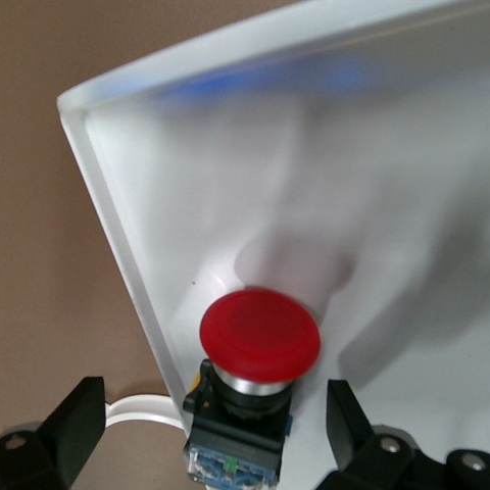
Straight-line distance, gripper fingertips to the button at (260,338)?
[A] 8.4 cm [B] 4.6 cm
B
